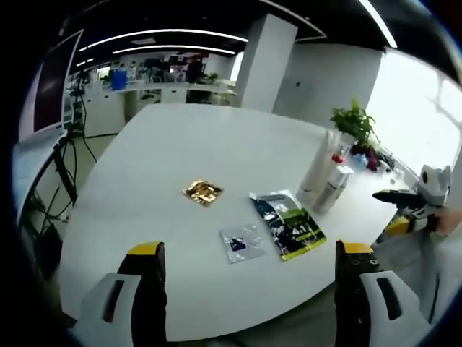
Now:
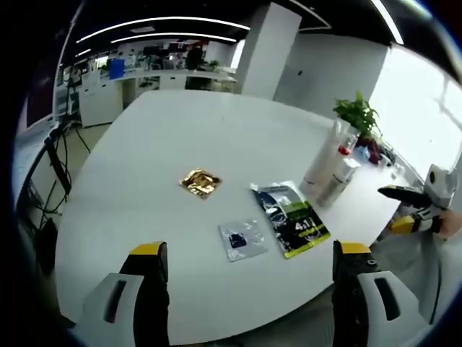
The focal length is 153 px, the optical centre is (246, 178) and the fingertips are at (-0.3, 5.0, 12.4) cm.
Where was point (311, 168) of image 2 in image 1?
[306, 177]
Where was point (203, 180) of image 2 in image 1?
[206, 190]
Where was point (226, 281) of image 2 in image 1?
[226, 281]
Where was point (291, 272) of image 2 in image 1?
[288, 273]
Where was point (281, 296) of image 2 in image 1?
[280, 296]
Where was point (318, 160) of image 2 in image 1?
[313, 169]
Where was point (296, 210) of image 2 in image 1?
[293, 217]
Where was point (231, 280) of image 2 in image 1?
[231, 280]
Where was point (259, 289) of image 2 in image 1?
[258, 289]
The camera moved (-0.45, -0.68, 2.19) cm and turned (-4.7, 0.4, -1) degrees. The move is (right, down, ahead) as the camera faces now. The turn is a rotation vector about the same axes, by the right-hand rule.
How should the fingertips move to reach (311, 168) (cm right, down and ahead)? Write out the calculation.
Match in image 1: (306, 177)
Lens distortion: small
Without the rotation = (306, 177) rotated by (4.7, -0.4, 1) degrees = (305, 165)
Parallax in x = 305 - 311 = -6 px, too small to triangulate
Depth ≈ 30.9 cm
Right of the camera ≈ 14.0 cm
Down from the camera ≈ -2.0 cm
Offset = (right, down, depth) - fingertips = (14.0, -2.0, 30.9) - (-0.3, 5.0, 12.4) = (14.3, -7.0, 18.5) cm
If I closed now, would that point be between the fingertips? no
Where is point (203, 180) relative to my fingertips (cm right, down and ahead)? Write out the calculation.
Match in image 1: (206, 190)
Lens distortion: small
Without the rotation = (206, 190) rotated by (4.7, -0.4, 1) degrees = (205, 177)
Parallax in y = 177 - 180 = -3 px, too small to triangulate
Depth ≈ 29.3 cm
Right of the camera ≈ -8.4 cm
Down from the camera ≈ 0.4 cm
Offset = (right, down, depth) - fingertips = (-8.4, 0.4, 29.3) - (-0.3, 5.0, 12.4) = (-8.1, -4.6, 16.9) cm
If I closed now, would that point be between the fingertips? no
